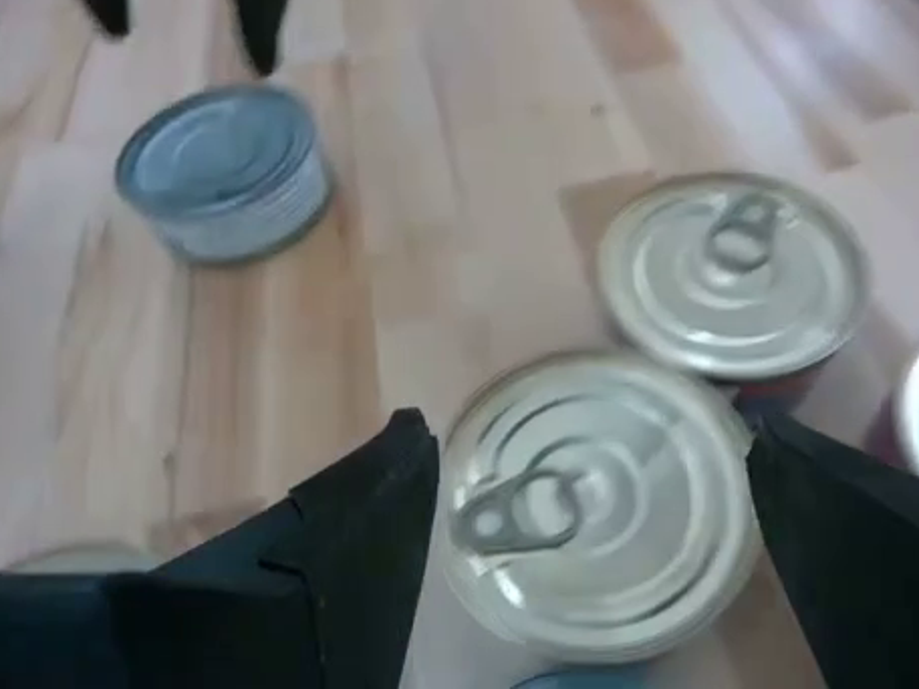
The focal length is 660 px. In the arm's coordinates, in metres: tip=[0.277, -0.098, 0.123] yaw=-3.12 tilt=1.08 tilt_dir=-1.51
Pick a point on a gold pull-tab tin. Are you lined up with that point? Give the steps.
Gold pull-tab tin: at (595, 498)
Spot straight below the gripper: (594, 592)
Offset right in the picture ≈ 0.003 m
Offset up in the picture ≈ 0.024 m
Picture right, in the arm's axes = (cos(yaw), sin(yaw)) = (cos(-3.12), sin(-3.12)) = (-1.000, -0.022)
Picture up, in the arm's axes = (-sin(yaw), cos(yaw)) = (0.022, -1.000)
Move = offset right × picture right + offset up × picture up = 0.003 × (-1.000, -0.022) + 0.024 × (0.022, -1.000) = (-0.002, -0.024) m
New position = tip + move = (0.277, -0.098) + (-0.002, -0.024) = (0.275, -0.122) m
Distance to move = √((-0.002)² + (-0.024)²) = 0.024 m
Lined up (within 0.02 m)? 0.024 ≥ 0.02, so no
